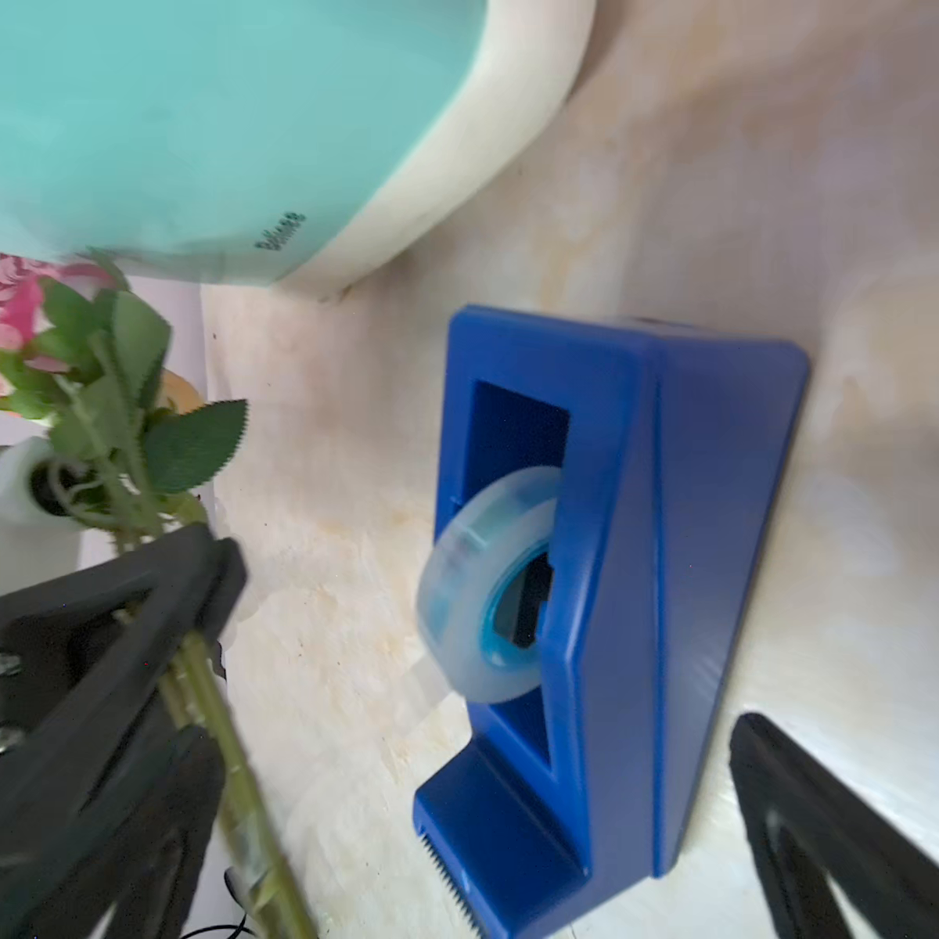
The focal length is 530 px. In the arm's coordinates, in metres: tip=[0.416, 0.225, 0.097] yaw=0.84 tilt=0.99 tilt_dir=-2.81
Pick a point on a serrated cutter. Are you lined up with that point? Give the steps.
Serrated cutter: at (454, 867)
Spot straight below the gripper: (556, 715)
Gap right in the picture ≈ -0.033 m
Gap up in the picture ≈ -0.050 m
Picture right, in the arm's axes = (cos(yaw), sin(yaw)) = (cos(0.84), sin(0.84)) = (0.667, 0.745)
Picture up, in the arm's axes = (-sin(yaw), cos(yaw)) = (-0.745, 0.667)
Move = gap right * picture right + gap up * picture up = -0.033 * (0.667, 0.745) + (-0.050) * (-0.745, 0.667) = (0.015, -0.058) m
New position = tip + move = (0.416, 0.225) + (0.015, -0.058) = (0.431, 0.167) m
Length of the move = sqrt(0.015^2 + (-0.058)^2) = 0.060 m
Lined up (within 0.02 m)? 0.060 >= 0.02, so no
